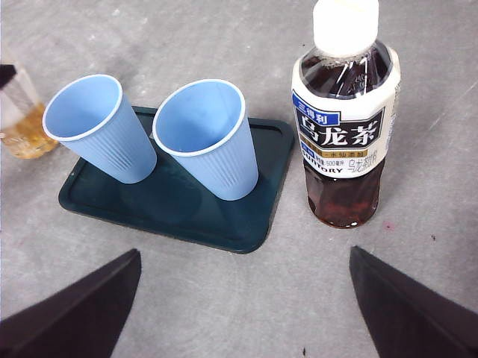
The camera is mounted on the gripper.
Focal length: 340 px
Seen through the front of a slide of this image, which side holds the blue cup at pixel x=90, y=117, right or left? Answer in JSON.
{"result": "left"}
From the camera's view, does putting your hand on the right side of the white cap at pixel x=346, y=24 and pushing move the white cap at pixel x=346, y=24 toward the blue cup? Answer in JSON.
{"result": "yes"}
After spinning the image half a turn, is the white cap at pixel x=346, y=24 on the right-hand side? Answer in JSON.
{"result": "no"}
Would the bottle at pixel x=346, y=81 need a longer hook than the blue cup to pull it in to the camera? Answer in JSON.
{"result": "no"}
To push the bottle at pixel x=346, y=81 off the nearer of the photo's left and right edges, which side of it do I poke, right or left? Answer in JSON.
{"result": "left"}
